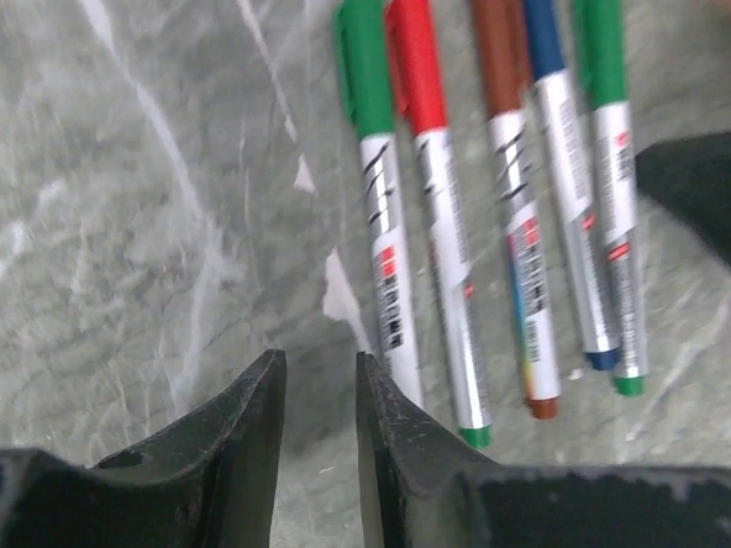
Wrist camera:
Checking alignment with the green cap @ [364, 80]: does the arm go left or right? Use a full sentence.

In this image, the green cap @ [364, 80] sits on the gripper's right.

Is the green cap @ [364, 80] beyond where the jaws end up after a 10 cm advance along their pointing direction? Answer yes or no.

No.

